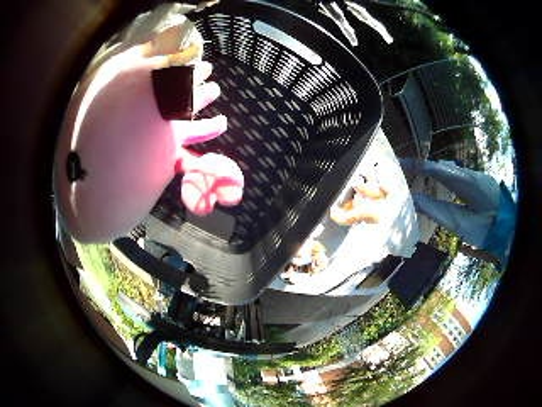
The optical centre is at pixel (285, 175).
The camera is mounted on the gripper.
Q: I'd like the distance from the camera to the surface at column 363, row 131.
(A) 20.2 centimetres
(B) 12.9 centimetres
(C) 5.3 centimetres
(D) 8.2 centimetres
A: B
Q: I'd like the distance from the camera to the surface at column 298, row 295.
(A) 114.7 centimetres
(B) 184.2 centimetres
(C) 295.7 centimetres
(D) 71.4 centimetres
A: A
Q: I'd like the distance from the camera to the surface at column 314, row 256.
(A) 22.5 centimetres
(B) 11.1 centimetres
A: A
Q: I'd like the distance from the camera to the surface at column 258, row 243.
(A) 12.6 centimetres
(B) 60.0 centimetres
(C) 21.2 centimetres
(D) 35.7 centimetres
A: C
